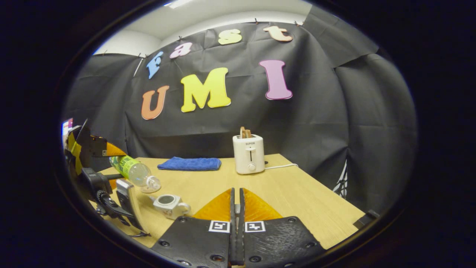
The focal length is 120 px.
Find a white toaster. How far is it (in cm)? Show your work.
Location: (248, 148)
Opposite edges: (234, 155), (263, 153)
Apparent span = √((263 − 234)² + (155 − 153)²) = 29 px
Physical span ≈ 12.0 cm
Depth = focal length × physical span ÷ apparent span = 120 × 12.0 ÷ 29 = 49.7 cm
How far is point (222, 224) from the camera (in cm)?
6.4
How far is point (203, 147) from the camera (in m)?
0.745
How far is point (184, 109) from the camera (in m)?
0.741
